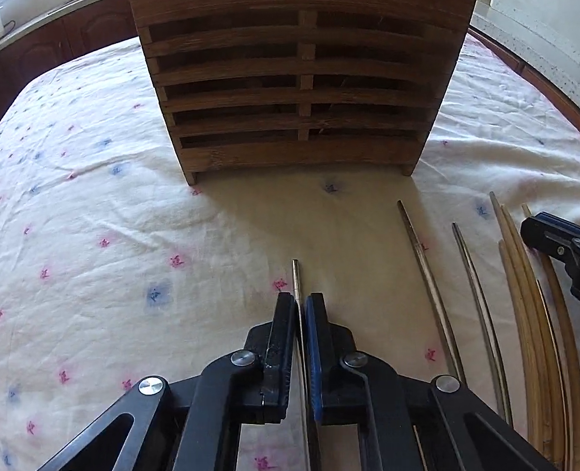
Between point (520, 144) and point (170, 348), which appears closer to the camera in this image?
point (170, 348)

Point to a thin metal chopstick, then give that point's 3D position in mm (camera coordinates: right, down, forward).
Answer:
(295, 277), at (3, 19, 135)

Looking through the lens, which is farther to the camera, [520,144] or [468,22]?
[520,144]

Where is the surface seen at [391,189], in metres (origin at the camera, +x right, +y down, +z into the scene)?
(0.059, -0.027, 0.167)

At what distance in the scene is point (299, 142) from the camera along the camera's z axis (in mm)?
152

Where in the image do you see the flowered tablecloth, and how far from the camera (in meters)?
(69, 248), 0.139 meters

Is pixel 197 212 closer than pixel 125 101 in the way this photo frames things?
Yes

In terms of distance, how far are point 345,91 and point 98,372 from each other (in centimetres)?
17.3

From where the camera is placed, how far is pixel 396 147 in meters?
0.157

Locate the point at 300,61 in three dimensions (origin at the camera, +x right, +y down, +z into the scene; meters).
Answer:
(0.004, -0.074, 0.112)

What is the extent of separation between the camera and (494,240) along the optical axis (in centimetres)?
14.9

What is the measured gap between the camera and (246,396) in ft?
0.221

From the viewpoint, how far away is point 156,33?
0.092 metres

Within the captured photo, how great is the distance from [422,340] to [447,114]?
0.652 ft

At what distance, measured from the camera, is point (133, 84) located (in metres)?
0.241

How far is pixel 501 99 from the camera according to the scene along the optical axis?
0.252 meters

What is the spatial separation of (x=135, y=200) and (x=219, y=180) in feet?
0.172

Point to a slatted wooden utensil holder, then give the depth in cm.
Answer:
(302, 79), 12.0 cm

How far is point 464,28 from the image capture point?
3.71 inches

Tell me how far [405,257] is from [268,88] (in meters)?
0.105
